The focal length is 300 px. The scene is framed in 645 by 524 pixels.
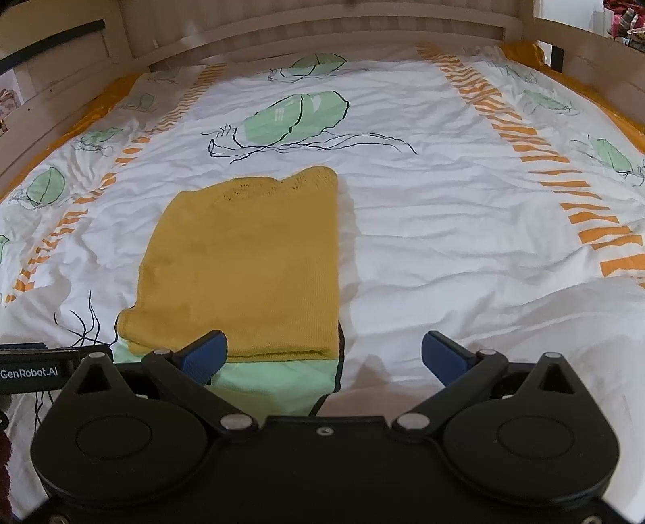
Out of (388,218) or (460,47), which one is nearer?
(388,218)

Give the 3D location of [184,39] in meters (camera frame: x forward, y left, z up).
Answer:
(0.959, 0.642, 1.016)

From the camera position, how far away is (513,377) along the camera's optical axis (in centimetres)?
7.4

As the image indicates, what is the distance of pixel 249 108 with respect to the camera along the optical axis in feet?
2.060

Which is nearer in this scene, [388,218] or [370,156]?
[388,218]

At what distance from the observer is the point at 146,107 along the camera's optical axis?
0.789 meters

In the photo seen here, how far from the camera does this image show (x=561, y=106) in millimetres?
475

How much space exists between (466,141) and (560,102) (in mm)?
442

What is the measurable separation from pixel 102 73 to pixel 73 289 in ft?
4.053

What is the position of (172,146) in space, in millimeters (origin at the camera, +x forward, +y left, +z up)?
(564, 341, 260)

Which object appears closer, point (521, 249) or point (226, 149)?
point (521, 249)

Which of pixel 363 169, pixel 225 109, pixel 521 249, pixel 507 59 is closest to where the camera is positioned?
pixel 521 249

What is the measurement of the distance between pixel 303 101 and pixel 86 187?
56.9 cm

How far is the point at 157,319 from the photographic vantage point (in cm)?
22.9

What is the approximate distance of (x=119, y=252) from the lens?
0.333 meters

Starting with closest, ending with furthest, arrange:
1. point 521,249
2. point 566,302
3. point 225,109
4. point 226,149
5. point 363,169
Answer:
point 566,302
point 521,249
point 363,169
point 226,149
point 225,109

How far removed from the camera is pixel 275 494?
3.8 cm

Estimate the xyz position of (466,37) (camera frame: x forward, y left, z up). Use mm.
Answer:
(902, -595, 966)

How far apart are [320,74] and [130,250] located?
0.741m

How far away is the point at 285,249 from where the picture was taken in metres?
0.255

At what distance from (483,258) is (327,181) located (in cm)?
17.9

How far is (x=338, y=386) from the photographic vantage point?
178mm

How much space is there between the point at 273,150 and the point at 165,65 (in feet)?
3.876
